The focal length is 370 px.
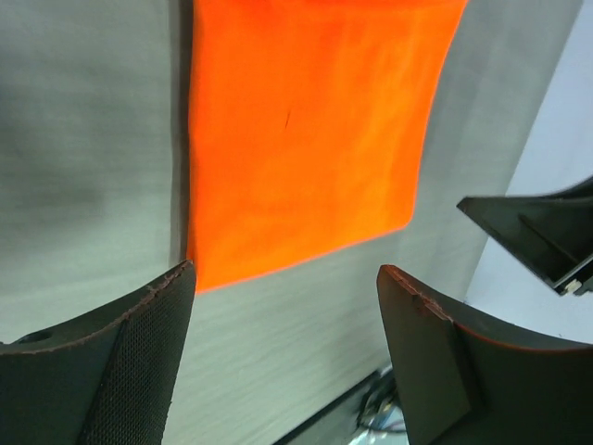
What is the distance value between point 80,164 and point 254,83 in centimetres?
9.0

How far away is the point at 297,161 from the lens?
0.745 feet

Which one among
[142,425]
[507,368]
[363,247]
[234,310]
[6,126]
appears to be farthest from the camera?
[363,247]

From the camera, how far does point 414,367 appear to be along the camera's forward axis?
105 mm

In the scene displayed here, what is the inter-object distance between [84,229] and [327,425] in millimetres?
407

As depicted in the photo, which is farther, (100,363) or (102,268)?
(102,268)

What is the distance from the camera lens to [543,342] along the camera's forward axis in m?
0.06

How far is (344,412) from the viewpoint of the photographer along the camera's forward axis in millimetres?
476

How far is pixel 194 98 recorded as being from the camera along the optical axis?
16.8 cm

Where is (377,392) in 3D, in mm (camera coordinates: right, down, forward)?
(116, 244, 525)

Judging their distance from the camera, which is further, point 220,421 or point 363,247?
point 363,247

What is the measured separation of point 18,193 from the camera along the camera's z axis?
0.14 m

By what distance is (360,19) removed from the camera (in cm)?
21.5

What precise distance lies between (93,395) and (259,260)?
16.3 cm

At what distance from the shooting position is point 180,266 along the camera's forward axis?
135 mm

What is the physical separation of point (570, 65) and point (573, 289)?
21.15 inches

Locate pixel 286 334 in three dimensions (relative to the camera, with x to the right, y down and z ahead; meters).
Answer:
(-0.009, 0.094, 0.312)

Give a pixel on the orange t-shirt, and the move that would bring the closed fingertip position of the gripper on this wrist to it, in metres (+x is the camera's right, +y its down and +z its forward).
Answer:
(306, 130), offset (0.009, -0.076, 0.072)
